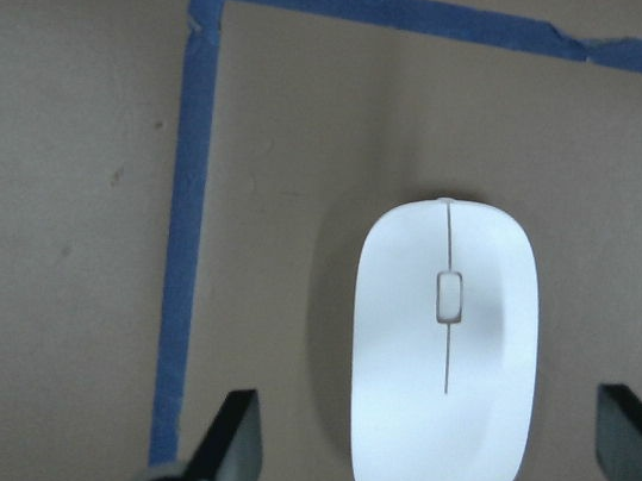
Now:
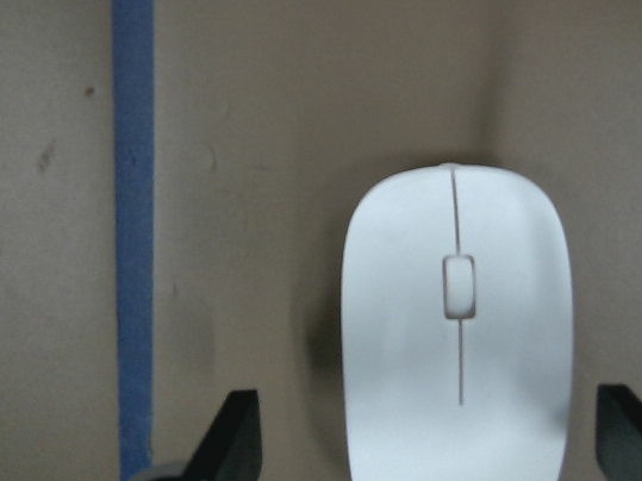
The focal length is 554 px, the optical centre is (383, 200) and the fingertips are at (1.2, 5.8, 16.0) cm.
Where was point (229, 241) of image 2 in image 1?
[261, 251]
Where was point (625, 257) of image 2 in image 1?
[584, 281]
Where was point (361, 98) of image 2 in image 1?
[377, 142]
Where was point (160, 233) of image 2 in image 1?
[205, 243]
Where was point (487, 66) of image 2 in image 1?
[478, 122]
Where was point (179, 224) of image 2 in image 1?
[221, 236]
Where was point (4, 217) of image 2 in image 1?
[76, 222]
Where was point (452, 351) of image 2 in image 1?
[440, 349]
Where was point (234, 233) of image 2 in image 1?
[265, 246]
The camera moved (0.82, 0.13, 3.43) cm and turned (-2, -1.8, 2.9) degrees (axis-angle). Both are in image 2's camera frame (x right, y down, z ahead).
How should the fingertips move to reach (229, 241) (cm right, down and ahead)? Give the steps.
In image 1: (261, 251)
Lens distortion: small
Corrected for the turn = (261, 251) rotated by (2, 1.8, -2.9) degrees = (282, 237)
Shift in x = 282 − 229 = 53 px
Pixels from centre = 282 − 383 = -101 px
Depth = (focal length × move right − pixels from centre × move ahead) / shift = (554 × 0.82 − (-101) × 3.43) / 53 = (454.28 − (-346.43)) / 53 = 800.71 / 53 = 15.1 cm
Right of the camera = (x − centre x) × depth / focal length = (229 − 383) × 15.1 / 554 = -4.2 cm
Down from the camera = (y − centre y) × depth / focal length = (241 − 200) × 15.1 / 554 = 1.1 cm
From the fingertips = (right, down, depth) − fingertips = (-4.2, 1.1, 15.1) − (1.2, 5.8, 16.0) = (-5.4, -4.7, -0.9) cm
Is that point where the fingertips would close? no
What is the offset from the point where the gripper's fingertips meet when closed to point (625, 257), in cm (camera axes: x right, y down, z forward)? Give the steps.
In image 1: (584, 281)
Lens distortion: small
Corrected for the turn = (584, 281) rotated by (2, 1.8, -2.9) degrees = (606, 251)
Shift in x = 606 − 625 = -19 px
Pixels from centre = 606 − 383 = 223 px
Depth = (focal length × move right − pixels from centre × move ahead) / shift = (554 × 0.82 − 223 × 3.43) / (-19) = (454.28 − 764.89) / (-19) = -310.61 / (-19) = 16.3 cm
Right of the camera = (x − centre x) × depth / focal length = (625 − 383) × 16.3 / 554 = 7.1 cm
Down from the camera = (y − centre y) × depth / focal length = (257 − 200) × 16.3 / 554 = 1.7 cm
From the fingertips = (right, down, depth) − fingertips = (7.1, 1.7, 16.3) − (1.2, 5.8, 16.0) = (5.9, -4.1, 0.3) cm
Is that point where the fingertips would close? no
